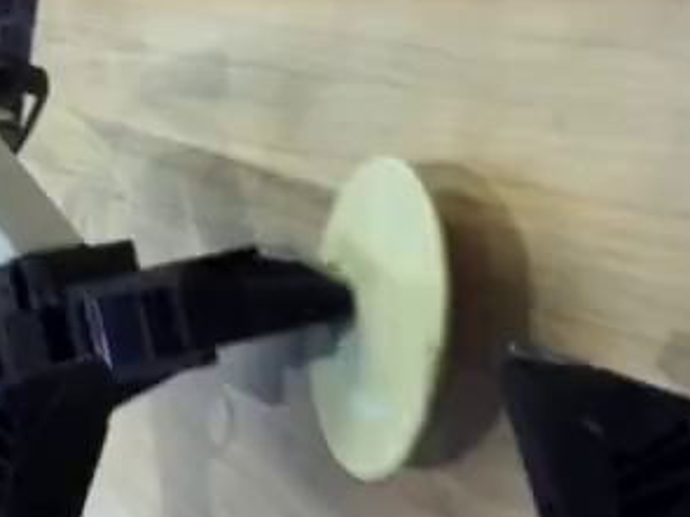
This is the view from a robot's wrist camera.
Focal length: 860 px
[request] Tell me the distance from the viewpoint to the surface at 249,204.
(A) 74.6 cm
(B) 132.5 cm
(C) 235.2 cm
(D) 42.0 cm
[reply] D
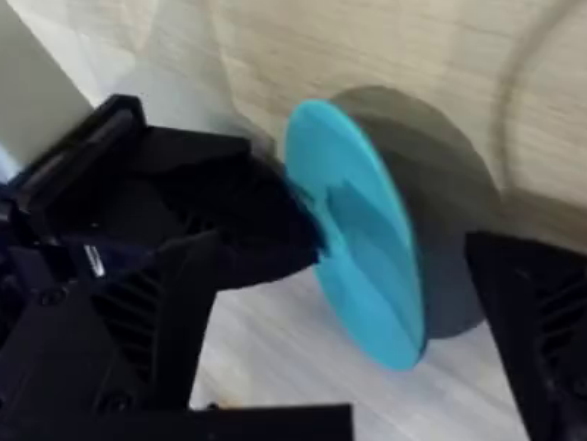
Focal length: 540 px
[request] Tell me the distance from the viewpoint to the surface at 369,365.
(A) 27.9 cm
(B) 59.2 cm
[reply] A
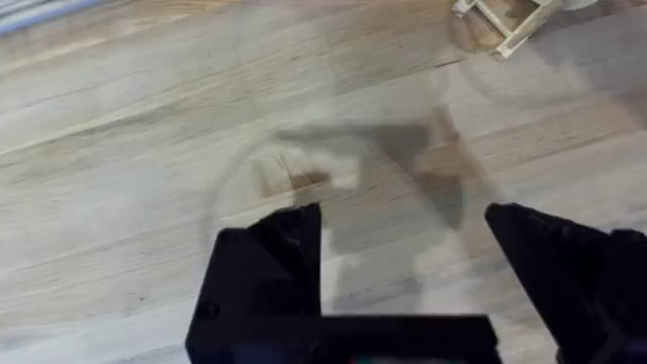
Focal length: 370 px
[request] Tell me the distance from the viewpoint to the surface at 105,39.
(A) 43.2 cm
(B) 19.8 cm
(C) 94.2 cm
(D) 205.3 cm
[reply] A
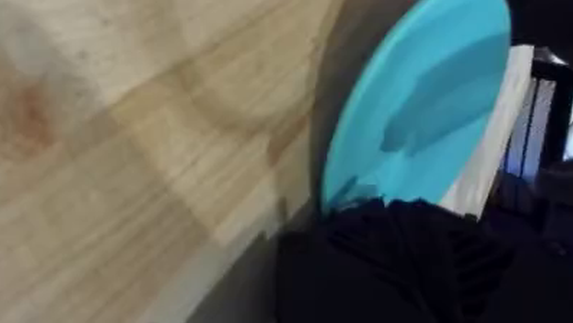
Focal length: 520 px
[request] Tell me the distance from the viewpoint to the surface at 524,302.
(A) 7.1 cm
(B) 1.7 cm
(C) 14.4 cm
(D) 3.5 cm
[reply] C
